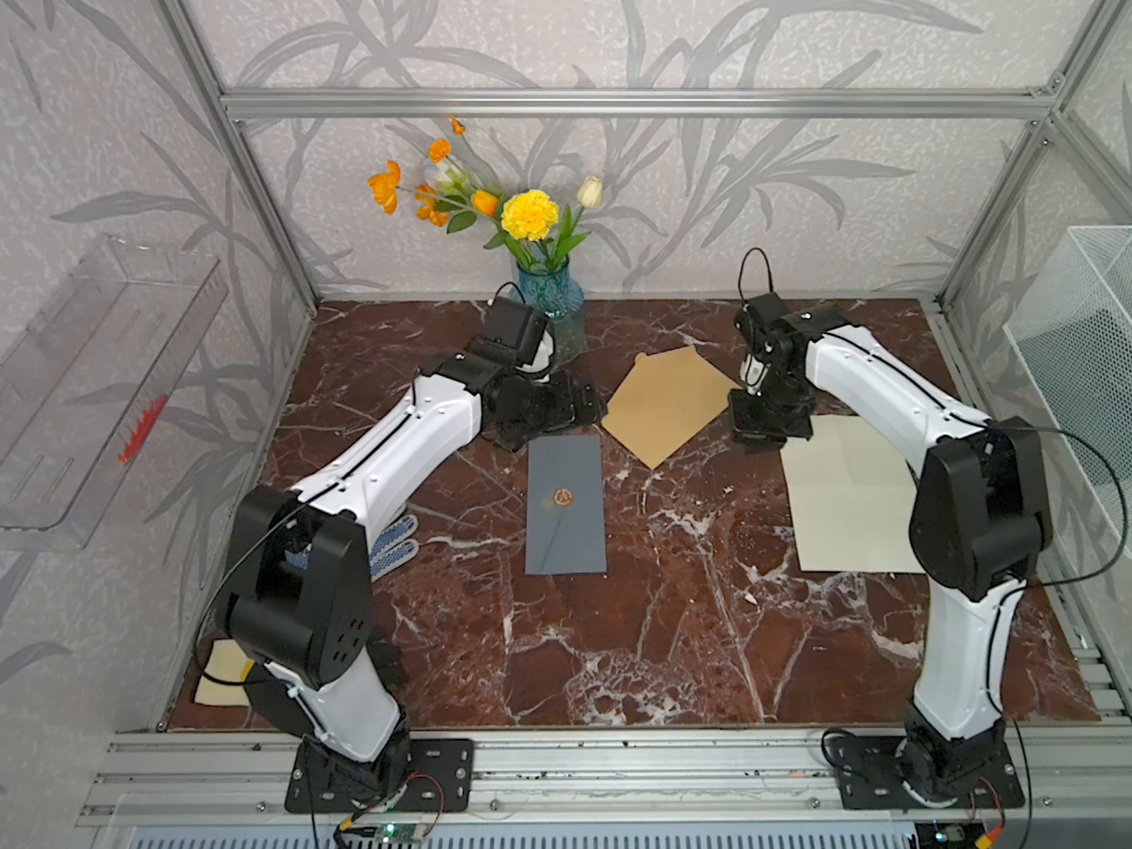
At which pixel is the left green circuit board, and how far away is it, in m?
(382, 842), 0.725 m
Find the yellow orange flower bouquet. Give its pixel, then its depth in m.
(449, 189), 1.029 m
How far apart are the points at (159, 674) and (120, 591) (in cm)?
14.2
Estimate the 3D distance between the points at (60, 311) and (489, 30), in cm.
60.9
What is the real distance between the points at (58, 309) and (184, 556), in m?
0.387
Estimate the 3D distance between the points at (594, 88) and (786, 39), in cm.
27.3
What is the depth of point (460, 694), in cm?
81.0
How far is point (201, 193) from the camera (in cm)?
95.2
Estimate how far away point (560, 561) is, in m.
0.910
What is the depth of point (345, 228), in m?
1.160
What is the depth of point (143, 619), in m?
0.832
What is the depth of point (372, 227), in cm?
115.9
